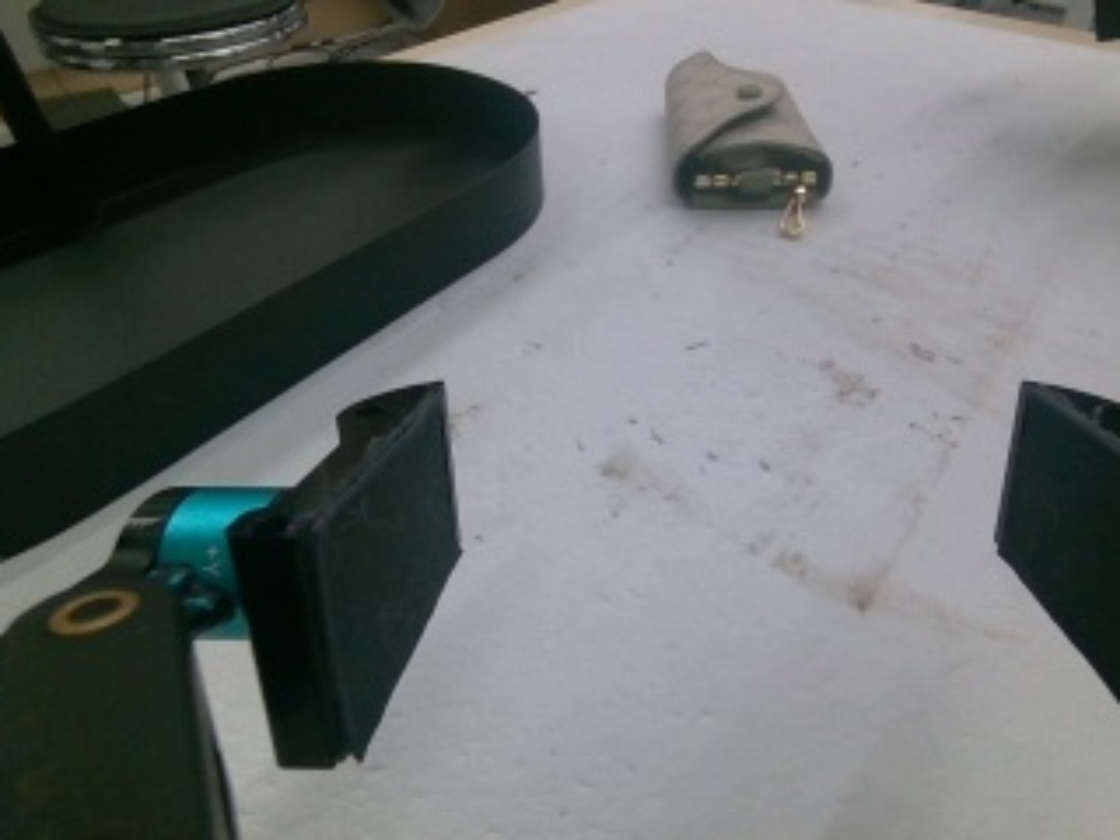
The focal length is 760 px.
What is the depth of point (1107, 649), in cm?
8.4
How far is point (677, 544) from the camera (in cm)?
17.8
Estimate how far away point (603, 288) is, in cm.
26.2
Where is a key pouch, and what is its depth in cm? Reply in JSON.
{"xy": [747, 148], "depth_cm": 29.3}
